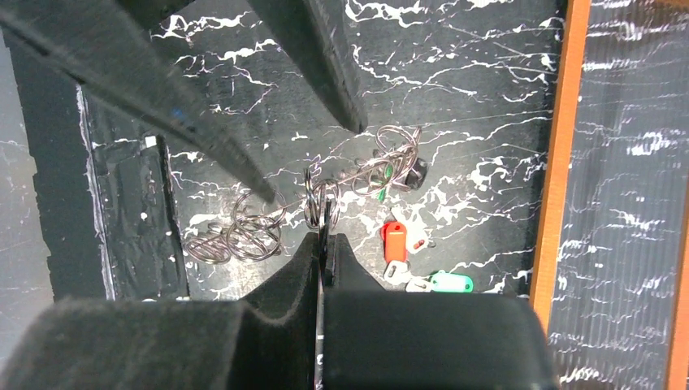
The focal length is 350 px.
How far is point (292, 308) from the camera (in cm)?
6.9
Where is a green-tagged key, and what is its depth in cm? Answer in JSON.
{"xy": [446, 282], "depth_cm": 37.3}
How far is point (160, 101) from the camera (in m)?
0.090
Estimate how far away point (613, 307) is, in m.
0.394
